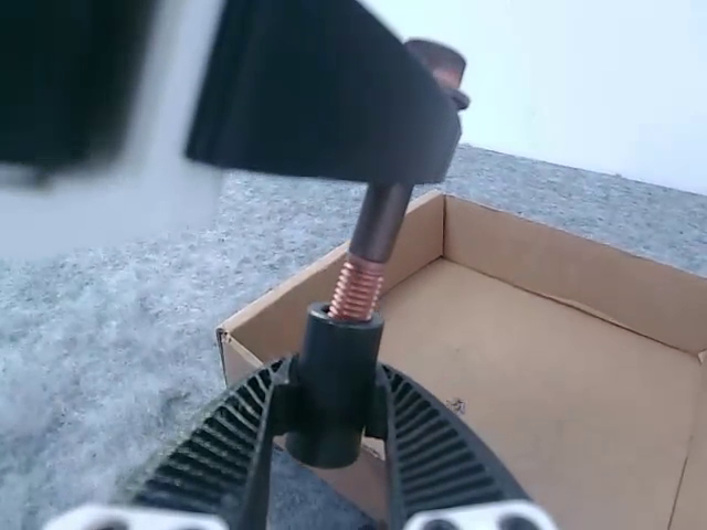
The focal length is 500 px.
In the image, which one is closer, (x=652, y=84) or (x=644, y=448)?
(x=644, y=448)

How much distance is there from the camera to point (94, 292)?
0.253 m

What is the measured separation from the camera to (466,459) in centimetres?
8.3

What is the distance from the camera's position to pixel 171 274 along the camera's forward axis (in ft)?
0.875

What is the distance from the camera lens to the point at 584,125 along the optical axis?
1.213ft

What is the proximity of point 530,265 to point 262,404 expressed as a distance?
186 millimetres

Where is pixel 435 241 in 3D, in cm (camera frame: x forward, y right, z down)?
(26.7, 3.8, -1.3)

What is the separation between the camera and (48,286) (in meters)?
0.257

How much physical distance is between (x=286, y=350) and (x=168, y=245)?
13.7cm

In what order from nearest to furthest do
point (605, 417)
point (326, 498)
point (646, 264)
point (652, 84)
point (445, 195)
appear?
1. point (326, 498)
2. point (605, 417)
3. point (646, 264)
4. point (445, 195)
5. point (652, 84)

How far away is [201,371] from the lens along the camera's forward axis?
20.9 cm

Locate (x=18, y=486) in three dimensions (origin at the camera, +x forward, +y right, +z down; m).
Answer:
(0.166, -0.116, 0.074)

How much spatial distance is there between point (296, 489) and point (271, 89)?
0.475 feet

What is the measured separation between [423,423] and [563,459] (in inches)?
4.24

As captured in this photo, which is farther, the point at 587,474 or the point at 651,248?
the point at 651,248

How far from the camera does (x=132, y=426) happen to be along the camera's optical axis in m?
0.186

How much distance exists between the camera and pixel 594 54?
0.346 m

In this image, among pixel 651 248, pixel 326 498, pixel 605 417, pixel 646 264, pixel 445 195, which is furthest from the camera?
pixel 651 248

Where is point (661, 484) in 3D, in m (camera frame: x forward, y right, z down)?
(0.168, 0.100, 0.074)

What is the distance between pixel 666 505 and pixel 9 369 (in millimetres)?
254

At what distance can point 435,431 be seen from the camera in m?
0.090

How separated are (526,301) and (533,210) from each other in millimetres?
104

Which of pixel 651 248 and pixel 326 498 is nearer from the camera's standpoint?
pixel 326 498
